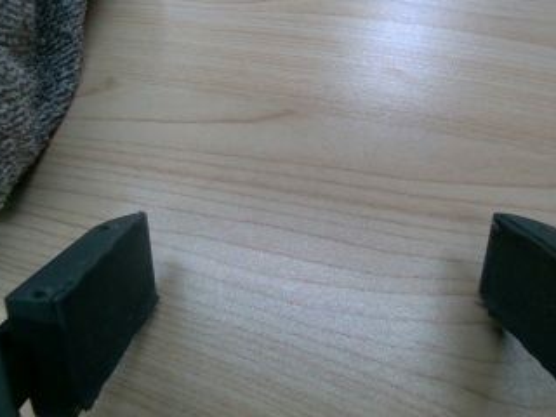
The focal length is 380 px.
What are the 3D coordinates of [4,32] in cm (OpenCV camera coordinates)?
(-7.5, -4.8, 10.4)

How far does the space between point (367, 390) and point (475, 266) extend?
0.048m

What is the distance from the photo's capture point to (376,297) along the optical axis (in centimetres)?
10.5

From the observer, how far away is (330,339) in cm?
10.1

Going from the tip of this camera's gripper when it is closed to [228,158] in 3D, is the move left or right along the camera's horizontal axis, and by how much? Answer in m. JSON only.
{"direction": "left", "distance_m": 0.027}

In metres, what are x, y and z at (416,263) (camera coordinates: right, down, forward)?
(0.041, 0.016, 0.110)

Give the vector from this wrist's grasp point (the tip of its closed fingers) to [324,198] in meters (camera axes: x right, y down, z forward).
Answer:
(0.003, -0.012, 0.007)

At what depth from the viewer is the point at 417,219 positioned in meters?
0.115

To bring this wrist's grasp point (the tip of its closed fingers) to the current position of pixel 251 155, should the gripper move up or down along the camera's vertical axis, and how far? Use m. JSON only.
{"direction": "up", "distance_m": 0.026}

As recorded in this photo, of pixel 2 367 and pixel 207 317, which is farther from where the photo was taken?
pixel 207 317

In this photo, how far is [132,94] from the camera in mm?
136

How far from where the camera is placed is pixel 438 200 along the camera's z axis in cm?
11.7

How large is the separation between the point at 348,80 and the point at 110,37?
0.096 m

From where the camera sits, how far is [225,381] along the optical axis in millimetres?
96

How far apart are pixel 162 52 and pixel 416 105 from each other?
97 mm

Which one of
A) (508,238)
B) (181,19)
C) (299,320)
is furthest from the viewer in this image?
(181,19)

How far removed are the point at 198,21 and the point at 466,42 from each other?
4.22 inches

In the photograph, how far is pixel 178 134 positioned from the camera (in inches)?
5.04

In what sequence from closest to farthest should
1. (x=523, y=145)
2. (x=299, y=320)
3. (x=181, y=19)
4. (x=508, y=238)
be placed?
(x=508, y=238) < (x=299, y=320) < (x=523, y=145) < (x=181, y=19)

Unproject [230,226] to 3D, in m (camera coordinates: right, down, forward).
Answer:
(-0.014, 0.006, 0.115)

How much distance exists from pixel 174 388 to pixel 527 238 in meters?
0.089

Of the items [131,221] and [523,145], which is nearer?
[131,221]

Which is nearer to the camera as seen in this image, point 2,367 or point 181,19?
point 2,367

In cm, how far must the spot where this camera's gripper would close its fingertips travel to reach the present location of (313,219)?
0.6

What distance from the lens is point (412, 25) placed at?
0.151 metres

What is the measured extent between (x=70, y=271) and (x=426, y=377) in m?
0.087

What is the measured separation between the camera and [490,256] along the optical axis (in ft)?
0.288
